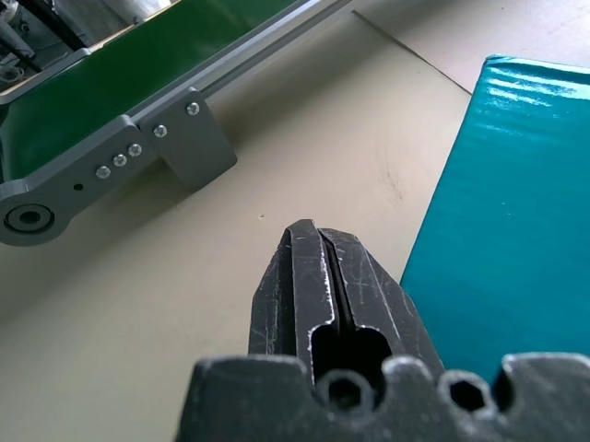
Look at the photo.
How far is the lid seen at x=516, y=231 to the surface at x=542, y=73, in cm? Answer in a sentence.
The distance from the lid seen at x=516, y=231 to the surface at x=542, y=73 is 6.6 cm.
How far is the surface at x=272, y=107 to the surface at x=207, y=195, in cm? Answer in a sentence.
The distance from the surface at x=272, y=107 to the surface at x=207, y=195 is 7.3 cm.
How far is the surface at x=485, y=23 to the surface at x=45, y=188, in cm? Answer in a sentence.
The distance from the surface at x=485, y=23 to the surface at x=45, y=188 is 27.0 cm.
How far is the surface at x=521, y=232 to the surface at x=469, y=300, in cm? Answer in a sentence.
The distance from the surface at x=521, y=232 to the surface at x=469, y=300 is 2.7 cm.
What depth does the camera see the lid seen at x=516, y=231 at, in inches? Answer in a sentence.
Looking through the camera, the lid seen at x=516, y=231 is about 4.1 in away.
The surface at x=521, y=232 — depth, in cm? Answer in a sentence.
From the viewpoint of this photo, the surface at x=521, y=232 is 10.4 cm away.
